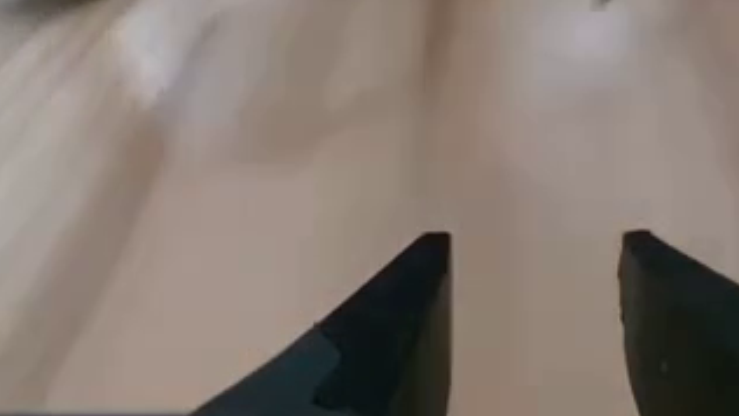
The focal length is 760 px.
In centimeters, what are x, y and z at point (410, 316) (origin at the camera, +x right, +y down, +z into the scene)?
(0.4, 1.1, 7.9)

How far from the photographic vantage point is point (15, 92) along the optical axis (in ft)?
1.419

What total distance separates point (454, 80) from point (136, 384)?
19.4 cm

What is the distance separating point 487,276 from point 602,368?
54 mm

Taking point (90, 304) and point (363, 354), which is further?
point (90, 304)

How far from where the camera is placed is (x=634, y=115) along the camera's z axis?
318 millimetres

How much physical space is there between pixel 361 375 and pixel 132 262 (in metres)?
0.259

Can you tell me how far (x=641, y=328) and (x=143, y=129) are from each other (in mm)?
325

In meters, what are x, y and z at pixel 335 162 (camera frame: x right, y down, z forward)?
(-0.014, -0.020, 0.333)

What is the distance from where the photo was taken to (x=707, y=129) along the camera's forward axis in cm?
30.3

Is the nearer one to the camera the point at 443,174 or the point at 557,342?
the point at 557,342

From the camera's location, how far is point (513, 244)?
277 millimetres

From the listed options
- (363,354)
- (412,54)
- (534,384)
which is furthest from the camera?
(412,54)

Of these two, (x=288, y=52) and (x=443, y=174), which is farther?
(x=288, y=52)

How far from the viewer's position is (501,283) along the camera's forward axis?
26.5 cm

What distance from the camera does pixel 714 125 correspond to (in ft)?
0.998

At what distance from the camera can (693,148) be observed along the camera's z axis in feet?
0.970

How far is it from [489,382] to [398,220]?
0.273 feet

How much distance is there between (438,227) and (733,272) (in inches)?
4.23

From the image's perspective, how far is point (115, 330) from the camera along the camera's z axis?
0.935 feet

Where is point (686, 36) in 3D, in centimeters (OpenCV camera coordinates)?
(15.9, -8.6, 35.8)

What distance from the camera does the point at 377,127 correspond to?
1.139 feet

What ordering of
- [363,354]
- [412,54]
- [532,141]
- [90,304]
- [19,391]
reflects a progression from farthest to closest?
[412,54], [532,141], [90,304], [19,391], [363,354]
